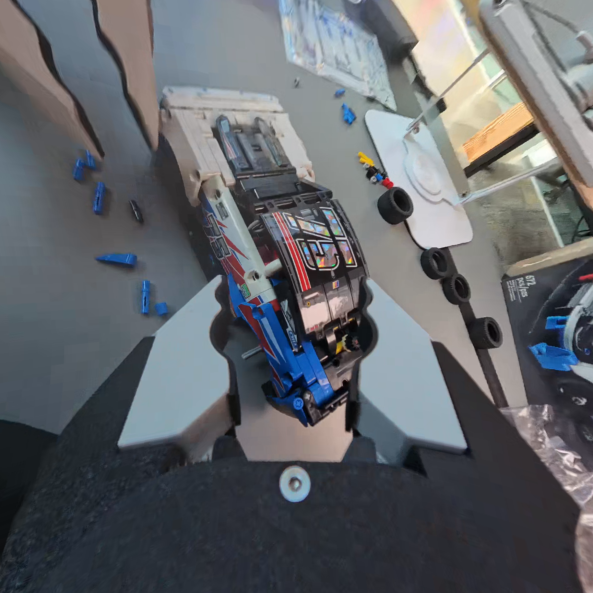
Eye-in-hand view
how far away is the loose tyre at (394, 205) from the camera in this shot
322 mm
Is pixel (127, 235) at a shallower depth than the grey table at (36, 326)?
No
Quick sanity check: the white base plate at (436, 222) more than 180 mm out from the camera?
Yes
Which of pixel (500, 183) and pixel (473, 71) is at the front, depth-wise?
Pixel (500, 183)
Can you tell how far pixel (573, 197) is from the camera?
3263 mm
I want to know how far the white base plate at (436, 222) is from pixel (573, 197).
4449 mm
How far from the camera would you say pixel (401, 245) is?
343 mm
